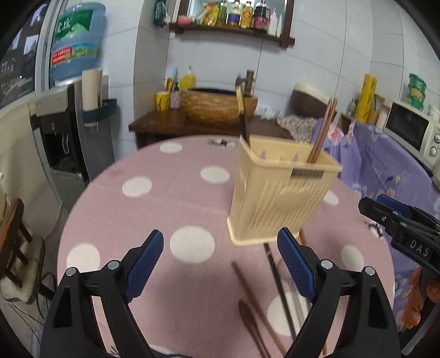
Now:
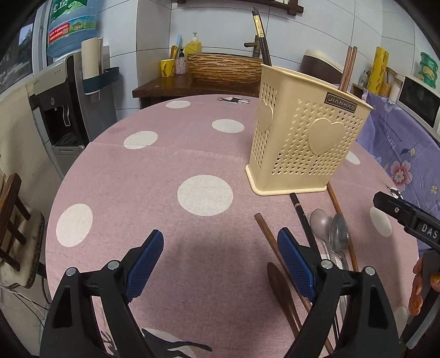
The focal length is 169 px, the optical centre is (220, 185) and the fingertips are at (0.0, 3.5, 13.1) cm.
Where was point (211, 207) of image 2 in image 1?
[197, 255]
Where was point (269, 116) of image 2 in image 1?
[243, 189]
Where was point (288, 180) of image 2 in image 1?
[262, 232]
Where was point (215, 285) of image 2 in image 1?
[199, 315]
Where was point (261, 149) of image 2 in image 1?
[237, 211]
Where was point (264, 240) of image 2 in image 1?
[238, 283]
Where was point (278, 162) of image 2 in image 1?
[251, 220]
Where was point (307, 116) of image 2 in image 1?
[275, 187]
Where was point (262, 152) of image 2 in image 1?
[238, 214]
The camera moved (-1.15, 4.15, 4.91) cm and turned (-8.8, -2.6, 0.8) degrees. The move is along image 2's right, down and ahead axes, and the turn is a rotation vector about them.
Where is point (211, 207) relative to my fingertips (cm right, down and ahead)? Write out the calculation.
Match in image 1: (197, 255)
Lens distortion: too large to triangulate
Depth by eye ≈ 19.9 cm
Right of the camera = (x - centre x) × depth / focal length = (211 - 220) × 19.9 / 169 = -1.1 cm
Down from the camera = (y - centre y) × depth / focal length = (207 - 185) × 19.9 / 169 = 2.6 cm
Offset = (right, down, depth) - fingertips = (-1.1, 2.6, 19.9) - (0.0, 3.5, 13.1) = (-1.1, -0.9, 6.8) cm
Would closing now pinch that exact spot? no
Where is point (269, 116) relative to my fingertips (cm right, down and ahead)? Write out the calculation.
Match in image 1: (243, 189)
Lens distortion: too large to triangulate
Depth by eye ≈ 15.6 cm
Right of the camera ≈ 5.0 cm
Down from the camera ≈ -6.9 cm
Offset = (right, down, depth) - fingertips = (5.0, -6.9, 15.6) - (0.0, 3.5, 13.1) = (5.0, -10.4, 2.5) cm
Would closing now pinch that exact spot? no
